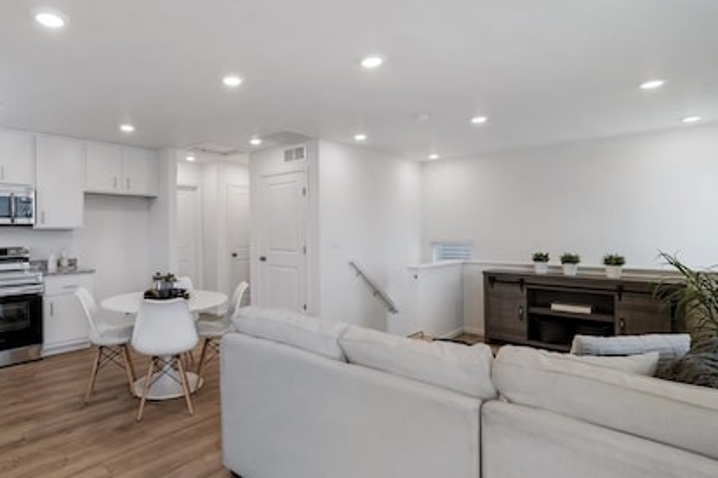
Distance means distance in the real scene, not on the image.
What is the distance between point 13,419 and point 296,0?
3.35 metres

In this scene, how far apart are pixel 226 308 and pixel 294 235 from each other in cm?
140

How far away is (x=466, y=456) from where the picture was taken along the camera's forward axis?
1439 millimetres

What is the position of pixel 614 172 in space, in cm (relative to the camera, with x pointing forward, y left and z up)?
(542, -285, 78)

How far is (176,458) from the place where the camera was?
2.32 m

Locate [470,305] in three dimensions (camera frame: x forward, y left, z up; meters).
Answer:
(6.19, -1.46, -0.92)

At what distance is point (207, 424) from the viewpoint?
275cm

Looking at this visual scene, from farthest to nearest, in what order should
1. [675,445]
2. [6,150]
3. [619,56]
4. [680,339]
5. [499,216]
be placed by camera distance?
[499,216]
[6,150]
[619,56]
[680,339]
[675,445]

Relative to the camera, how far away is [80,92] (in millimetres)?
2813

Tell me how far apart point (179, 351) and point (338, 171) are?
2.93 m

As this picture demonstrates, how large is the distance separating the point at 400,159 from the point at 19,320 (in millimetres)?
5185

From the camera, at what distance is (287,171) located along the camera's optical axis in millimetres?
5005

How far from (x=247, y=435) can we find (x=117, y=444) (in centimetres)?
108

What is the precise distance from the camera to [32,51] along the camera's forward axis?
6.85 ft

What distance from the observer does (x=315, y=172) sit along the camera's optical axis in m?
4.76

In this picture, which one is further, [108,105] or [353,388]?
[108,105]

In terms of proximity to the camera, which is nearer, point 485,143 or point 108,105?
point 108,105

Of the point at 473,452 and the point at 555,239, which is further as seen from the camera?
the point at 555,239

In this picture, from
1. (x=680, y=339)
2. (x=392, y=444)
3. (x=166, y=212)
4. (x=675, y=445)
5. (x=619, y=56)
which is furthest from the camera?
(x=166, y=212)

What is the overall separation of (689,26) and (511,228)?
3682 mm

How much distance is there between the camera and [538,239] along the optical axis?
5887 mm

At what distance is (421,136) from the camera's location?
491cm

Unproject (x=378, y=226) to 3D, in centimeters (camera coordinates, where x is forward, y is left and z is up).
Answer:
(574, -19, 17)
